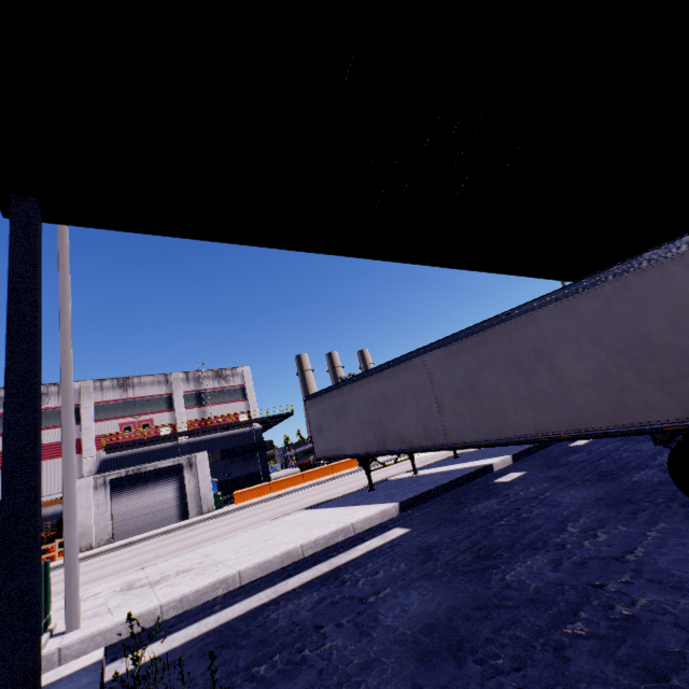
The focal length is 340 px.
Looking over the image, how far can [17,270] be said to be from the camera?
388 centimetres

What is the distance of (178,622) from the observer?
19.2 ft

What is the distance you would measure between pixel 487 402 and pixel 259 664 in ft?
21.0

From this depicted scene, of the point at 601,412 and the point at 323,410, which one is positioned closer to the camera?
the point at 601,412

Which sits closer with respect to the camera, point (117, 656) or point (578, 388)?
point (117, 656)

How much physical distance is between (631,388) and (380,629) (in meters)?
5.47

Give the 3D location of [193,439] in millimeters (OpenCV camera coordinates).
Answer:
(-16204, 10207, 36906)

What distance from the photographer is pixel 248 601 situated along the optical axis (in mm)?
6039

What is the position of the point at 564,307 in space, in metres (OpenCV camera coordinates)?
(4.24, -0.72, 6.64)

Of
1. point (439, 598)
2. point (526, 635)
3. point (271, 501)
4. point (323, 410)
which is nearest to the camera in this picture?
point (526, 635)

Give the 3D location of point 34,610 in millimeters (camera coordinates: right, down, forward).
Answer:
(-2662, 2292, 2963)

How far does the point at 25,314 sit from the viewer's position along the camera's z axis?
3760 millimetres

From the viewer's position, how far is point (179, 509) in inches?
1080

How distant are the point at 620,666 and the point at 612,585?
1395mm

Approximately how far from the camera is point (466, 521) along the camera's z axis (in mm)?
7438

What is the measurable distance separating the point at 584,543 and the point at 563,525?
84cm

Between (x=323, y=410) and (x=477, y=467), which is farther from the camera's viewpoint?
(x=323, y=410)

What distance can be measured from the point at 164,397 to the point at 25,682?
38.5 meters

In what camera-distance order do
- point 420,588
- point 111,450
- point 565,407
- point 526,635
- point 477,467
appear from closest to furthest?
1. point 526,635
2. point 420,588
3. point 565,407
4. point 477,467
5. point 111,450

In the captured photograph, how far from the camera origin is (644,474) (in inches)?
305

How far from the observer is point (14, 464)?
3.26 meters

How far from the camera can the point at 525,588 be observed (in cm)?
439

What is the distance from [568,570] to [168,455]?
37998 mm
